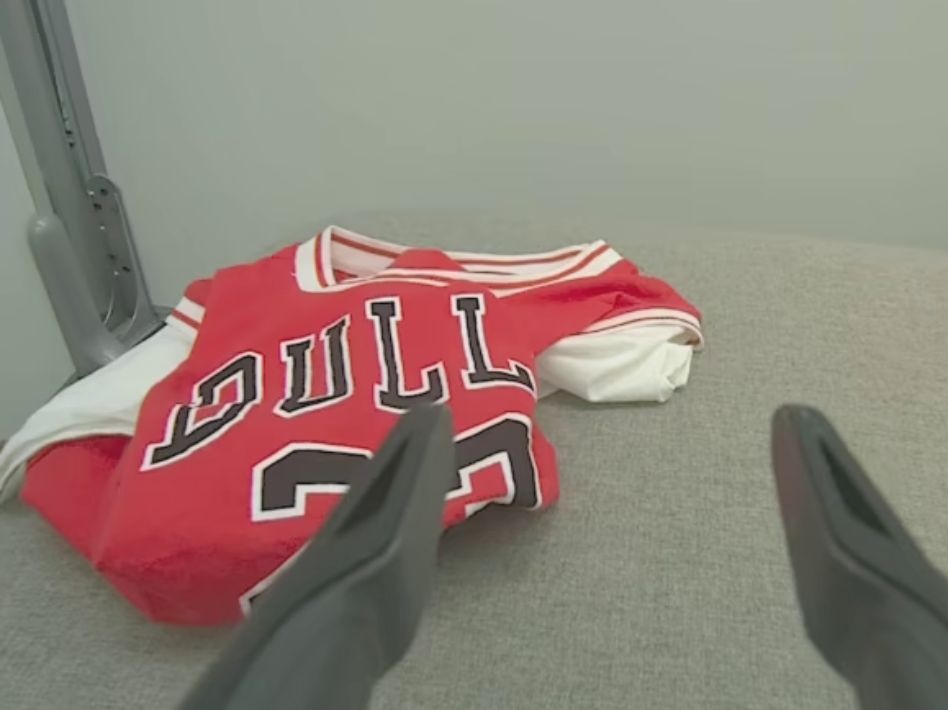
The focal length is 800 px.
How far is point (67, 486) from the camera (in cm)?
26.3
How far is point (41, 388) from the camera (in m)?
0.770
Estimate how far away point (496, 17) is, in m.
0.750
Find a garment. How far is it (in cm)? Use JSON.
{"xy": [189, 455], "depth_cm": 23.7}
